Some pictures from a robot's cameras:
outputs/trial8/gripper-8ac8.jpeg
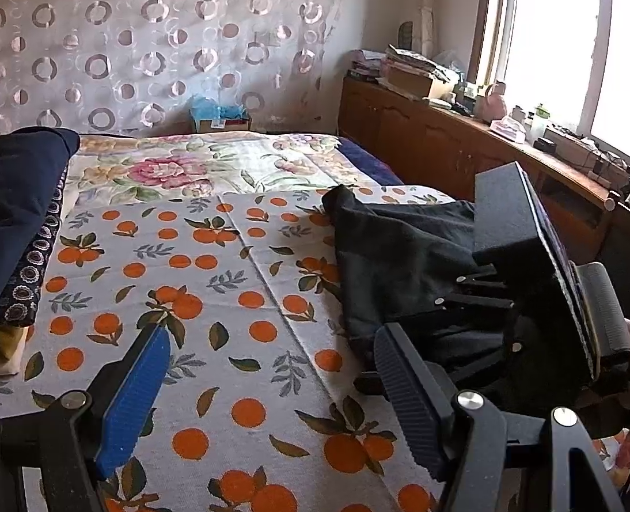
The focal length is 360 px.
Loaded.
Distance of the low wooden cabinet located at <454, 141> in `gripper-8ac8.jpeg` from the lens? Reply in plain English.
Approximately 152.7 cm.
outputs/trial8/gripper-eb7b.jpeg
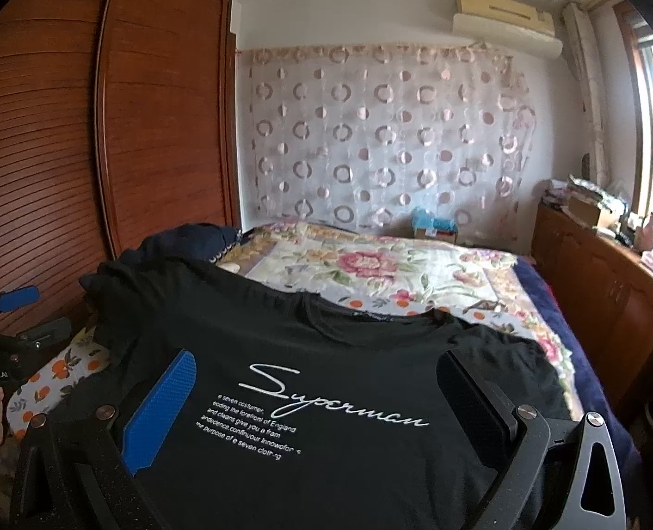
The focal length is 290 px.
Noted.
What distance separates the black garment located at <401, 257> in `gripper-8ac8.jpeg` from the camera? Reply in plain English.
Estimated at 31.7 cm.
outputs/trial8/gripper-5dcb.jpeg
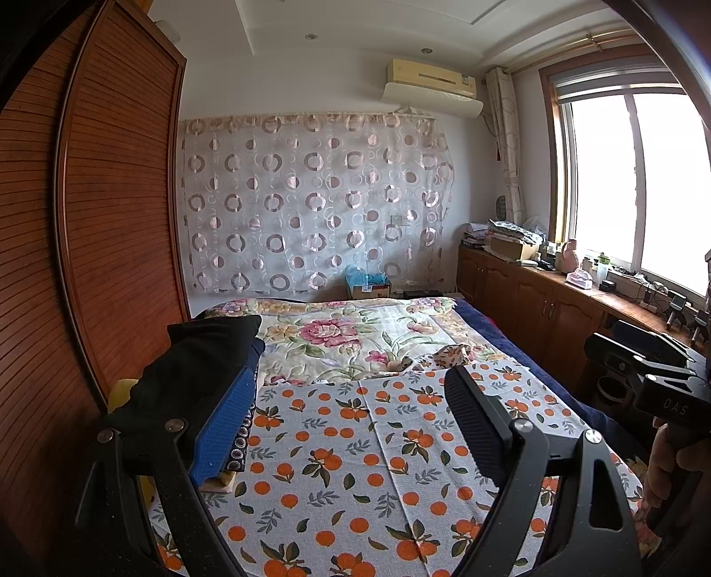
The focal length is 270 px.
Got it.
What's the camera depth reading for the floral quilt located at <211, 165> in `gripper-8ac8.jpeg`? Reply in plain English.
Depth: 111.9 cm.
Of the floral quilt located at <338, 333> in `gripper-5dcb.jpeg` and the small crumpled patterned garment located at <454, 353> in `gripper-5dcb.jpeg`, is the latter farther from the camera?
no
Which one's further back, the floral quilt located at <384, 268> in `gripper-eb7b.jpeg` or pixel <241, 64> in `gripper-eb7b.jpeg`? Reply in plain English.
Pixel <241, 64> in `gripper-eb7b.jpeg`, by depth.
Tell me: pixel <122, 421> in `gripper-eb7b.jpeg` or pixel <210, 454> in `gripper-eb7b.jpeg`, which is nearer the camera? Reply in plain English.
It's pixel <122, 421> in `gripper-eb7b.jpeg`.
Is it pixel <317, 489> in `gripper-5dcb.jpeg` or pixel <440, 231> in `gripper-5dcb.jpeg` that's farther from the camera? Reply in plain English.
Pixel <440, 231> in `gripper-5dcb.jpeg`.
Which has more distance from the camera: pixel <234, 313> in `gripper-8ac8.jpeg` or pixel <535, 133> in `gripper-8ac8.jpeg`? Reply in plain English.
My answer is pixel <535, 133> in `gripper-8ac8.jpeg`.
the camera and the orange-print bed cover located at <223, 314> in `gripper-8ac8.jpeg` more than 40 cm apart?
no
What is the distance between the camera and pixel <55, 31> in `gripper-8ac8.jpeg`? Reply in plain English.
That's 116.6 cm.
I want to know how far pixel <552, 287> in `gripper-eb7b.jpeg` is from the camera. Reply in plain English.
Approximately 142.5 cm.
